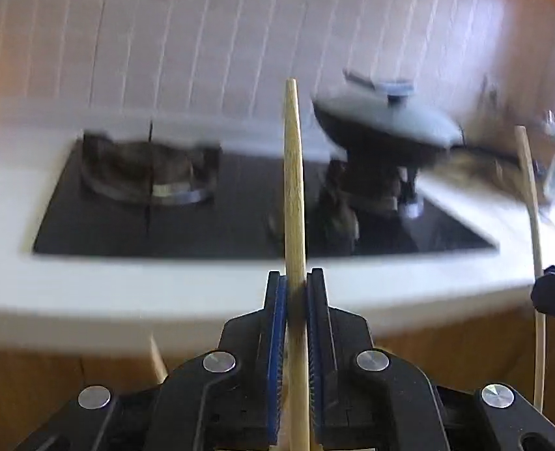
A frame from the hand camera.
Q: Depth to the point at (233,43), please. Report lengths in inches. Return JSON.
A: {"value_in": 32.2}
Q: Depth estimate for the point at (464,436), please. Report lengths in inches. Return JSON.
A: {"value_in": 2.5}
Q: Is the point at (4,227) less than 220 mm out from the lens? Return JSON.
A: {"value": false}
